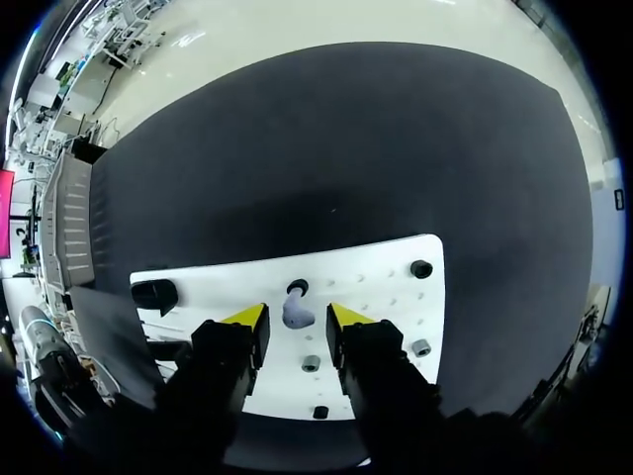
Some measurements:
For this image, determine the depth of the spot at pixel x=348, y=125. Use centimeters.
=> approximately 13.4 cm
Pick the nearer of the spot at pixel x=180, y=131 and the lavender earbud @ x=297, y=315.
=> the lavender earbud @ x=297, y=315
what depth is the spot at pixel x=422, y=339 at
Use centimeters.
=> approximately 11.6 cm
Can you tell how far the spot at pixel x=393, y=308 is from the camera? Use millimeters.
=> approximately 123 mm
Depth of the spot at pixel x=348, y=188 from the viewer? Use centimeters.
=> approximately 13.4 cm
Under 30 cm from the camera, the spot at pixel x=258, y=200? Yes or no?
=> yes
